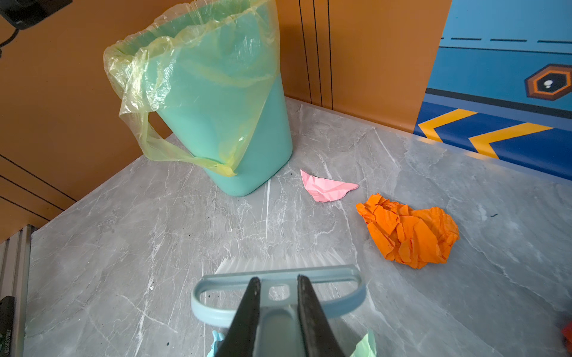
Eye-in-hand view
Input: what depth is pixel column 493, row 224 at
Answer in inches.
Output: About 10.7 in
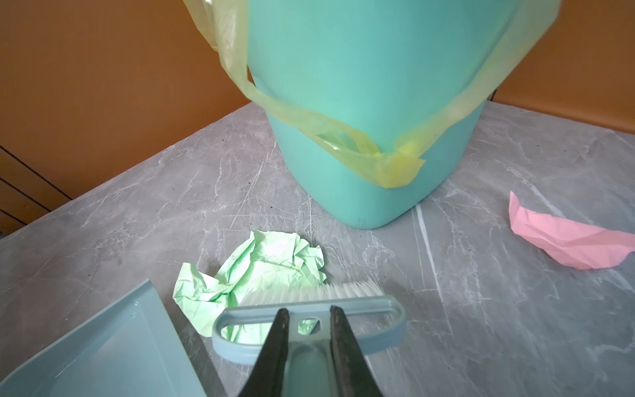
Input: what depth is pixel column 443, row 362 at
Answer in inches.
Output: About 6.2 in
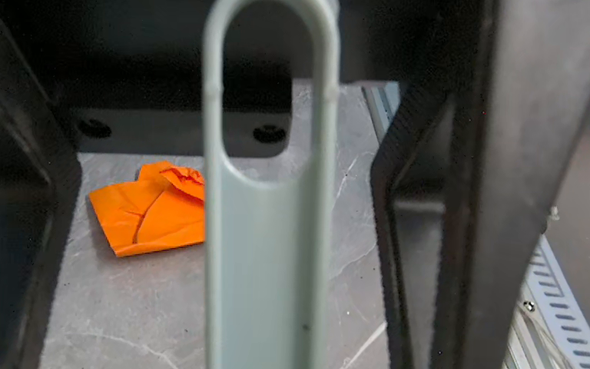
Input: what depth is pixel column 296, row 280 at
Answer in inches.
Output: About 3.1 in
